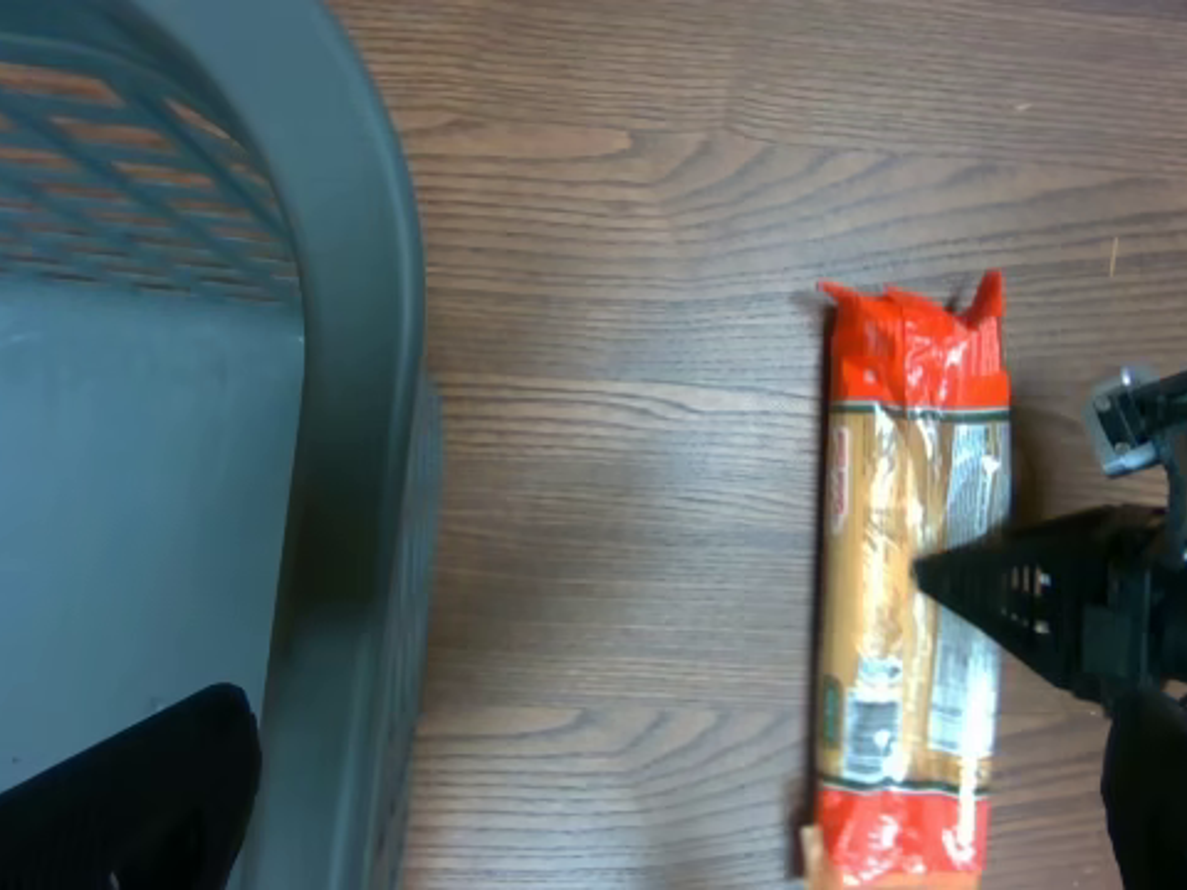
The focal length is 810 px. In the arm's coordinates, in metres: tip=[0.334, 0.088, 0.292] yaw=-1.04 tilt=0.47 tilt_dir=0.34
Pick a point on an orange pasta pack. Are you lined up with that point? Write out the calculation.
Orange pasta pack: at (921, 384)
Spot straight below the gripper: (607, 515)
Offset right in the picture ≈ 0.143 m
Offset up in the picture ≈ 0.064 m
Picture right, in the arm's axes = (cos(yaw), sin(yaw)) = (cos(-1.04), sin(-1.04)) = (0.506, -0.862)
Picture up, in the arm's axes = (-sin(yaw), cos(yaw)) = (0.862, 0.506)
Move = offset right × picture right + offset up × picture up = 0.143 × (0.506, -0.862) + 0.064 × (0.862, 0.506) = (0.128, -0.091) m
New position = tip + move = (0.334, 0.088) + (0.128, -0.091) = (0.462, -0.003) m
Distance to move = √(0.128² + (-0.091)²) = 0.157 m
Lined up (within 0.02 m)? 0.157 ≥ 0.02, so no
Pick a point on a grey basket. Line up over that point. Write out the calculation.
Grey basket: at (157, 409)
Spot straight below the gripper: (607, 515)
Offset right in the picture ≈ -0.203 m
Offset up in the picture ≈ 0.049 m
Picture right, in the arm's axes = (cos(yaw), sin(yaw)) = (cos(-1.04), sin(-1.04)) = (0.506, -0.862)
Picture up, in the arm's axes = (-sin(yaw), cos(yaw)) = (0.862, 0.506)
Move = offset right × picture right + offset up × picture up = -0.203 × (0.506, -0.862) + 0.049 × (0.862, 0.506) = (-0.060, 0.200) m
New position = tip + move = (0.334, 0.088) + (-0.060, 0.200) = (0.274, 0.288) m
Distance to move = √((-0.060)² + 0.200²) = 0.209 m
Already lined up (within 0.02 m)? 0.209 ≥ 0.02, so no
